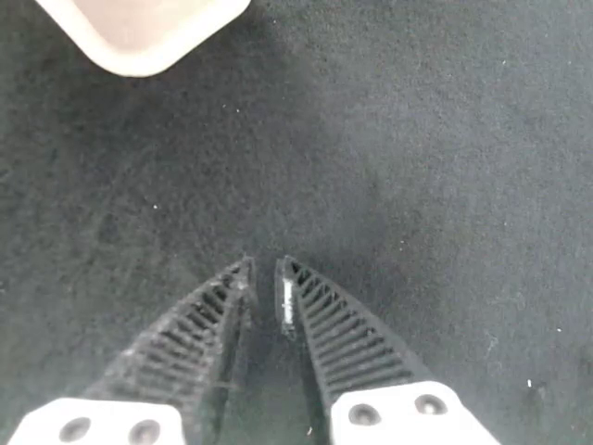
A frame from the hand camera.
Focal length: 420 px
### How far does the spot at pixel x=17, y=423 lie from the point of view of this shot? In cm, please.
12.1 cm.

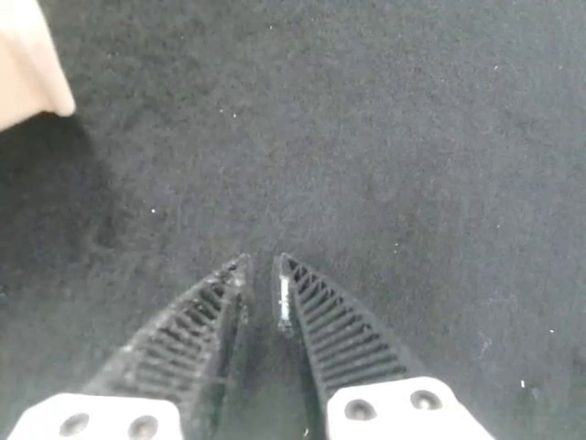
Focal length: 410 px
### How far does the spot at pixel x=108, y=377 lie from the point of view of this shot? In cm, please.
8.5 cm.

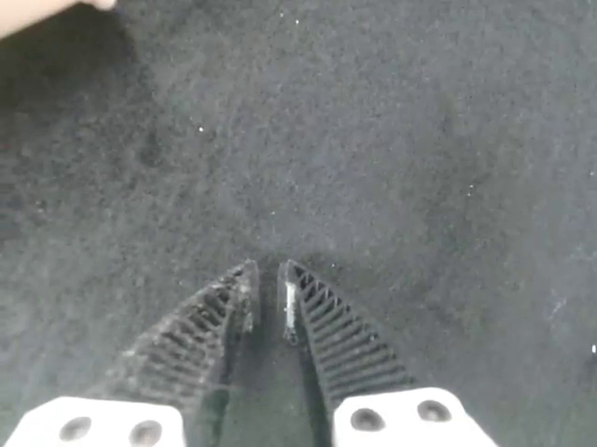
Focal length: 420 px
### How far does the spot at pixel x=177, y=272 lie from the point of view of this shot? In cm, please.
12.8 cm.

